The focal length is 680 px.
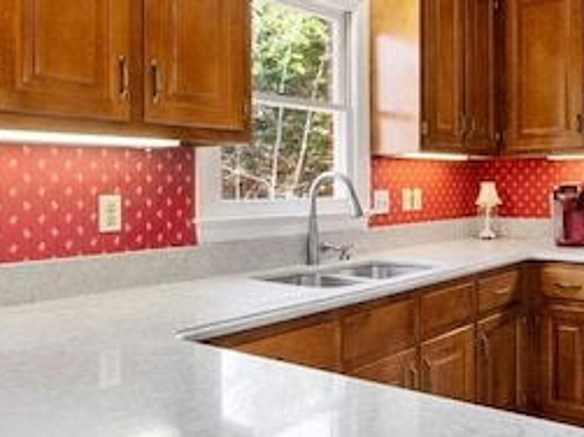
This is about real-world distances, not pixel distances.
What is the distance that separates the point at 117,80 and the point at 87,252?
22.7 inches

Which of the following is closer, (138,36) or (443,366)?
(138,36)

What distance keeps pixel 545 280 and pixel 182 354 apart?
2072mm

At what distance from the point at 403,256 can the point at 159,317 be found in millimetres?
1482

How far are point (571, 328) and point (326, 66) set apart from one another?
1.65 m

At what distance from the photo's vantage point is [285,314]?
1.91m

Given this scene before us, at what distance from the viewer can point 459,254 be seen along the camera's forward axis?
2.96 m

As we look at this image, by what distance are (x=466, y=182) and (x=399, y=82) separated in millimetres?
964

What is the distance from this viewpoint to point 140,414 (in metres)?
1.07

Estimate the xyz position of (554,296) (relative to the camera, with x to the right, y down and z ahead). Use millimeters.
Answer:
(1214, 361, 2948)

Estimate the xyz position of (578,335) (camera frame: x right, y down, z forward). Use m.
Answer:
(1.30, 0.54, 2.88)

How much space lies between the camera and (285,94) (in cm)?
294

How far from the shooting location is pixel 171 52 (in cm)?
203

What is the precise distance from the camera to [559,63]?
3.22m

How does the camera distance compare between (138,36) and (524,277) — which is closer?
(138,36)

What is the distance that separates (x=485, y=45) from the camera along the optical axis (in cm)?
341

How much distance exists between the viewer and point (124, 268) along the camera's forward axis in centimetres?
227

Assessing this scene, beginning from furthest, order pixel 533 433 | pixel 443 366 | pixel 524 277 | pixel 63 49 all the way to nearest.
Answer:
pixel 524 277, pixel 443 366, pixel 63 49, pixel 533 433

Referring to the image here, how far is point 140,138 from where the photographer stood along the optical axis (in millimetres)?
2076

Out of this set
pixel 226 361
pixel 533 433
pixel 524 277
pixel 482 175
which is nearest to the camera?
pixel 533 433

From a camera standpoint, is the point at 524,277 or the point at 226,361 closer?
the point at 226,361

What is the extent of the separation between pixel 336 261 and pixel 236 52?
3.36ft

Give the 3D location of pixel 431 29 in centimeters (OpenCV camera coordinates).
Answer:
(66, -89, 308)
